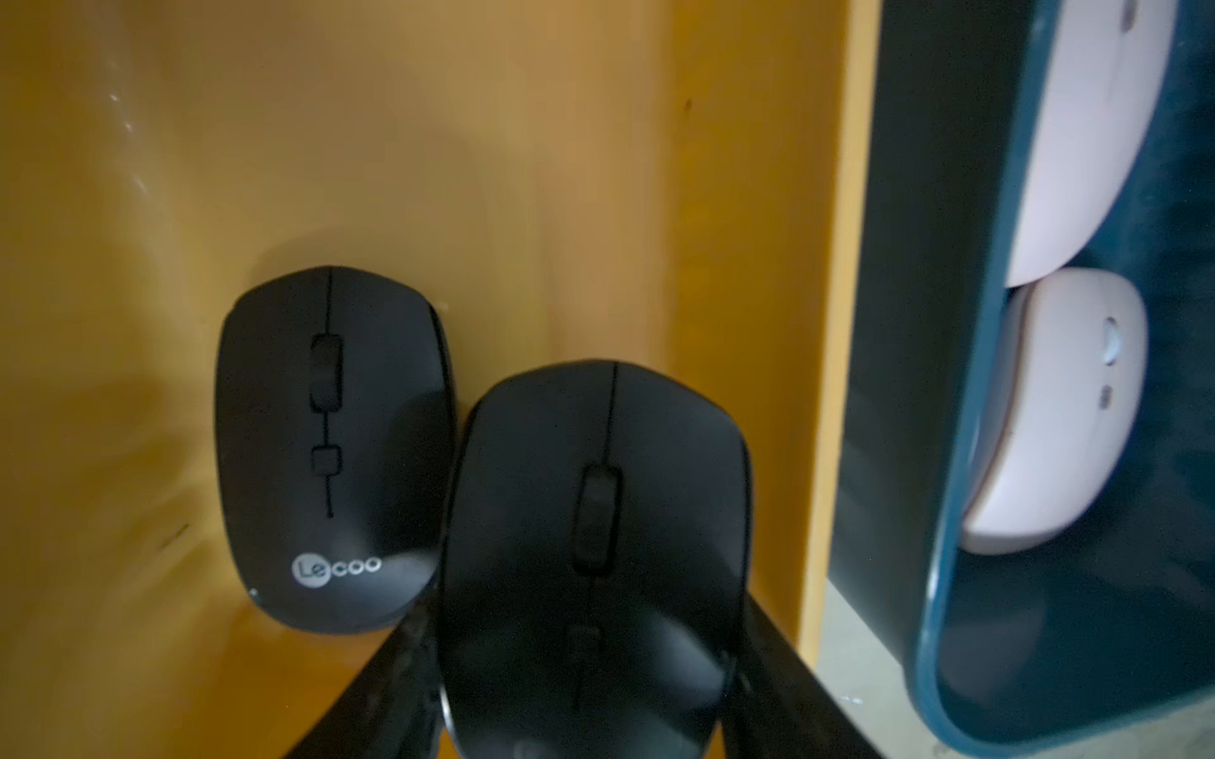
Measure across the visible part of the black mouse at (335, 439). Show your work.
Physical size ≈ 8.7 cm
Opposite edges: (335, 266), (335, 633)
Size in the image = 633 - 266 = 367 px
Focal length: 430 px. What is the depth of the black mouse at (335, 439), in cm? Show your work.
Depth = focal length × physical size / size in the image = 430 × 8.7 / 367 = 10.2 cm
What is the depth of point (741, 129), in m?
0.09
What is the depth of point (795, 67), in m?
0.07
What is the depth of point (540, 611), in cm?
7.6
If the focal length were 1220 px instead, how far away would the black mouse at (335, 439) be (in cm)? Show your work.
Depth = focal length × physical size / size in the image = 1220 × 8.7 / 367 = 28.9 cm
